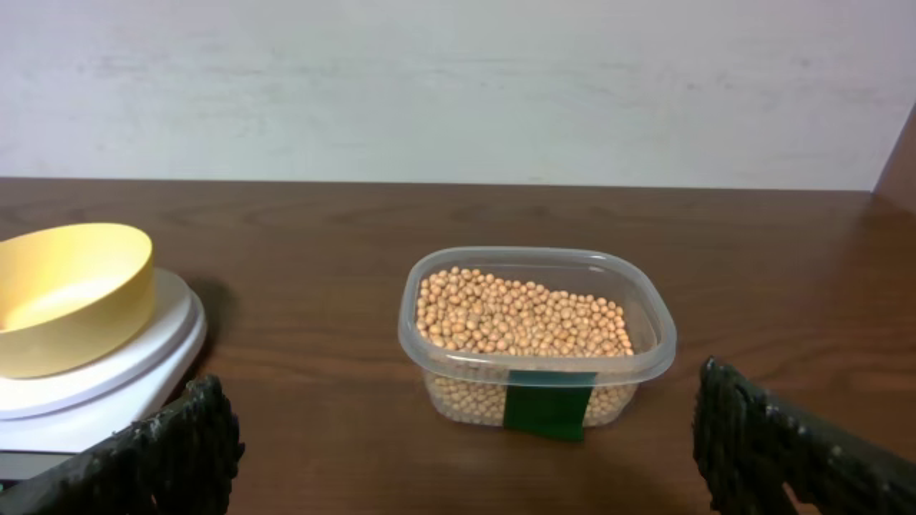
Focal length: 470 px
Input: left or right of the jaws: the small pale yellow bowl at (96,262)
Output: Left
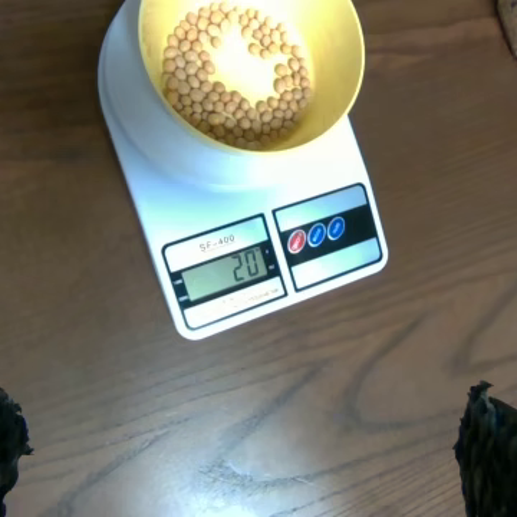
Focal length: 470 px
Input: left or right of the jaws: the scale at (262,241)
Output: Right
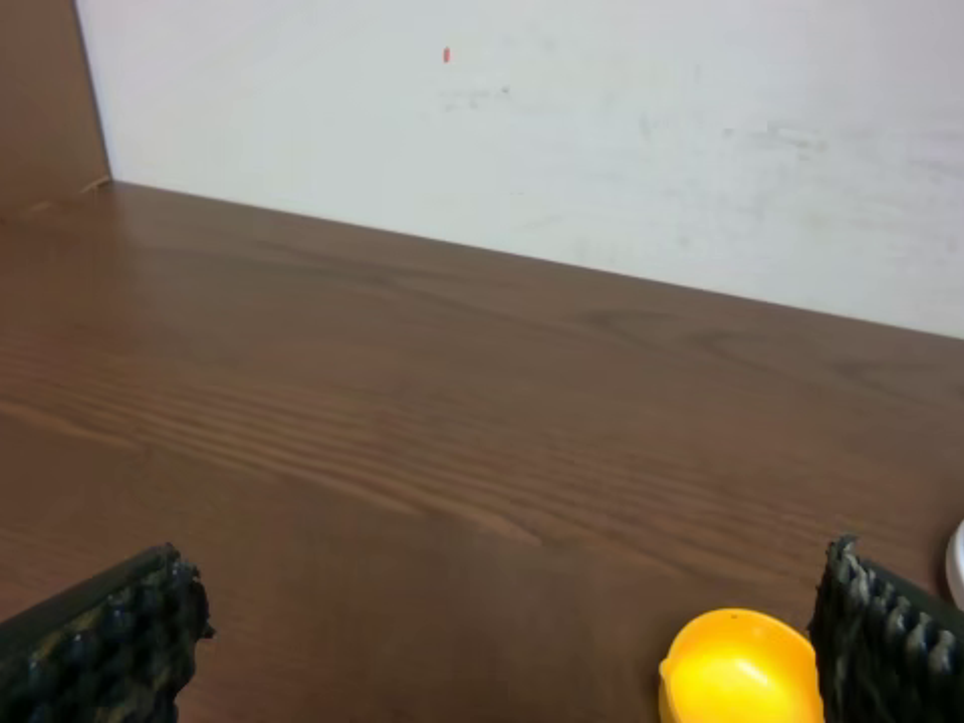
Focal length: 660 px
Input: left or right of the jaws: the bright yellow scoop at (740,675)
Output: Right
